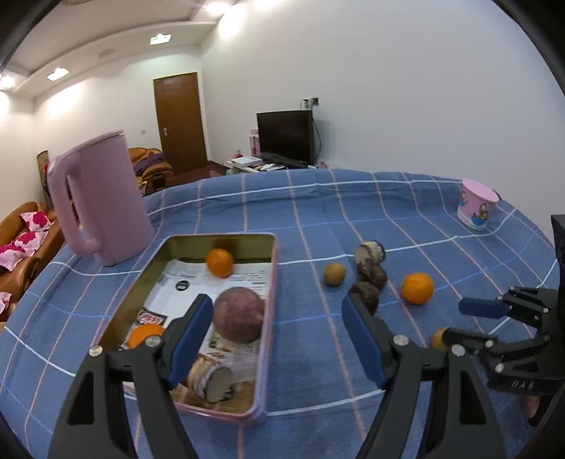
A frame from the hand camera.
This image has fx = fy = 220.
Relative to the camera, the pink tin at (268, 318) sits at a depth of 6.4 inches.
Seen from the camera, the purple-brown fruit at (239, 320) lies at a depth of 6.5 inches.
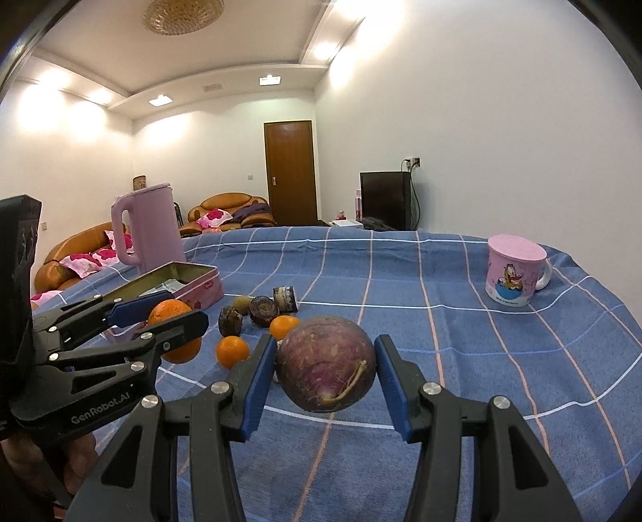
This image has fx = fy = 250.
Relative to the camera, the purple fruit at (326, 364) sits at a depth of 3.7 inches.
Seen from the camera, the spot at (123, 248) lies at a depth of 16.3 inches.
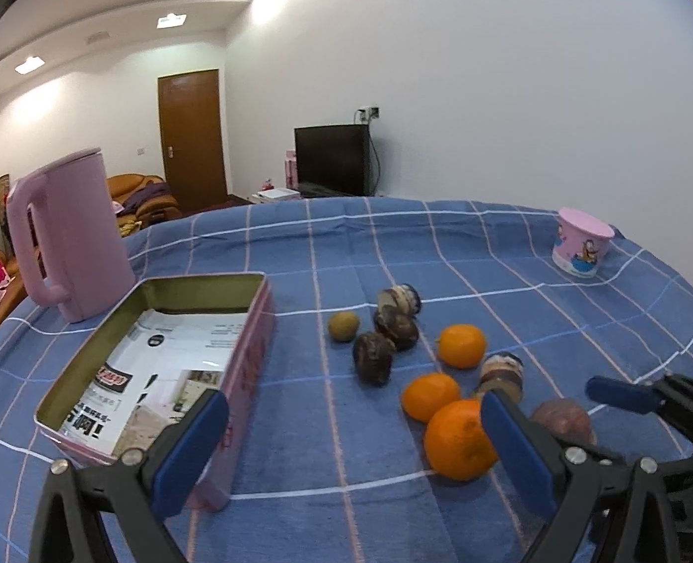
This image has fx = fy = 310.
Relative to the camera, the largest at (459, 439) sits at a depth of 5.1 inches.
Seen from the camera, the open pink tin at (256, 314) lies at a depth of 9.1 inches.
